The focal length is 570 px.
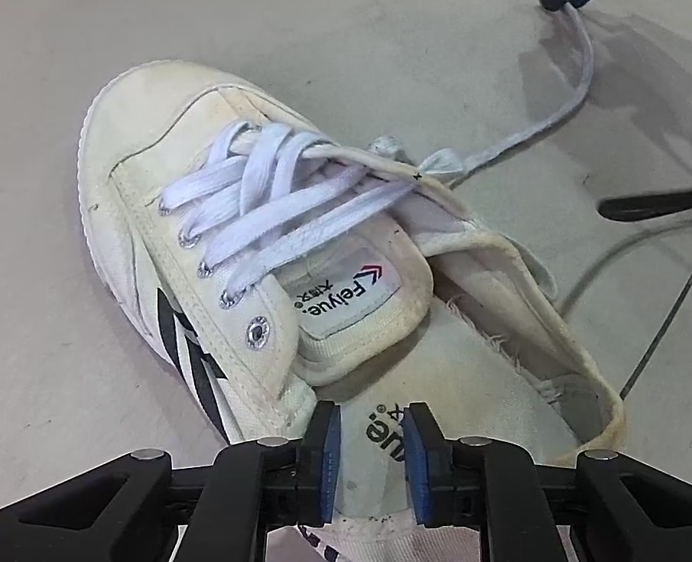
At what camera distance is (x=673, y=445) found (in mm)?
188

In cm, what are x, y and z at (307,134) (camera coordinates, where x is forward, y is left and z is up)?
(19.1, 1.3, 5.0)

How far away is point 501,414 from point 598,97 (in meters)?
0.204

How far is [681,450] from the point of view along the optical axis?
18.7 cm

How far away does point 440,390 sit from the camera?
0.593 ft

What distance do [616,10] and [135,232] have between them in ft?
1.142

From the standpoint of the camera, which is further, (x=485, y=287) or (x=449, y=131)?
(x=449, y=131)

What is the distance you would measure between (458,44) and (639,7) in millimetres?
164

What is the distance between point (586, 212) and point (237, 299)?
16.4cm

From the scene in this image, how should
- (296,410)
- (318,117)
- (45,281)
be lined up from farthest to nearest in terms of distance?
(318,117) > (45,281) > (296,410)

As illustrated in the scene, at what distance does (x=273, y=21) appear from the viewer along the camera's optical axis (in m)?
0.323

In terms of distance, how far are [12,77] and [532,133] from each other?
0.314 m

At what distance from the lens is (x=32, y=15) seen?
34.6 centimetres

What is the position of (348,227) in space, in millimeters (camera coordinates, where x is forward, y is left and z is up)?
(183, -1, 17)

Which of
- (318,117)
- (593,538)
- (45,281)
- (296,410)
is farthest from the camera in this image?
(318,117)

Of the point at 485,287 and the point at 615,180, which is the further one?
the point at 615,180

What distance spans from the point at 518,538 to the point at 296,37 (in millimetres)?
304

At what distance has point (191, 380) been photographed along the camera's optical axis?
0.174 m

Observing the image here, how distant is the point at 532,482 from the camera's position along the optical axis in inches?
3.52

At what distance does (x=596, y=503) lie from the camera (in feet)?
0.273

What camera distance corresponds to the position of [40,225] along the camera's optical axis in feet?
0.813

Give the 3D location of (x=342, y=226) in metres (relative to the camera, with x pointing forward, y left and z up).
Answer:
(0.182, 0.001, 0.017)

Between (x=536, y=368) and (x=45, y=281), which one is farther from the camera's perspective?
(x=45, y=281)
